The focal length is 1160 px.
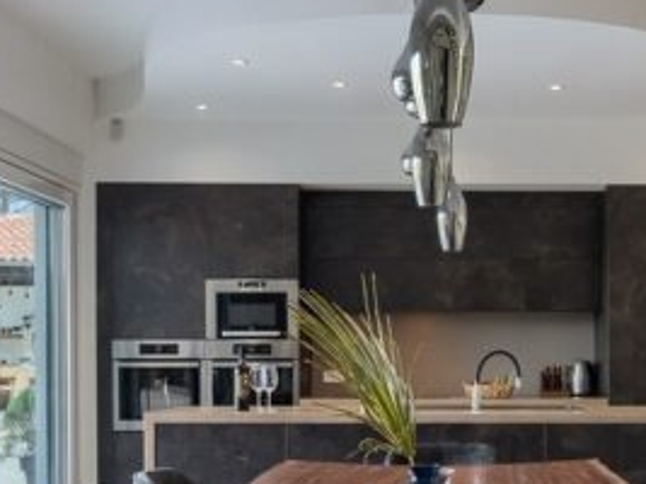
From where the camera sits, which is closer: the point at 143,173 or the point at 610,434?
the point at 610,434

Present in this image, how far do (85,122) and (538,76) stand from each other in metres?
2.84

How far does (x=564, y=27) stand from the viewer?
5.27m

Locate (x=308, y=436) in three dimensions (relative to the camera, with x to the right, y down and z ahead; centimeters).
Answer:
(-7, 95, 562)

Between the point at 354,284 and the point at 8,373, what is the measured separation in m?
2.39

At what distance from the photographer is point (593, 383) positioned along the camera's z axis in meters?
7.47

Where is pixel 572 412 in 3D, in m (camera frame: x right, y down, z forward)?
(1.23, 0.84, 5.57)

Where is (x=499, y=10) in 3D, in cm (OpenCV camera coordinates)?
(78, -99, 513)

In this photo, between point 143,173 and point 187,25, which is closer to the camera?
point 187,25

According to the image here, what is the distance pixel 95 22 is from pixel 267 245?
1.77 metres

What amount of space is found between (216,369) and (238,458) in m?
1.67

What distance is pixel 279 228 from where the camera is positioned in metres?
7.33

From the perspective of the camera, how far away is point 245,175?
292 inches

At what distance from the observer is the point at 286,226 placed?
733 centimetres

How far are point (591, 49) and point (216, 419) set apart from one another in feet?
8.33

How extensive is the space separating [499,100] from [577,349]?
1.99 metres

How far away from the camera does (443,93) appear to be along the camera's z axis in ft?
6.41

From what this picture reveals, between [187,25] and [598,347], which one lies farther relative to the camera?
[598,347]

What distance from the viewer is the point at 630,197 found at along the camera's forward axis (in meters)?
7.18

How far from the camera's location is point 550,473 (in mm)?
3757

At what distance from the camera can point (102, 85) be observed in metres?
7.48
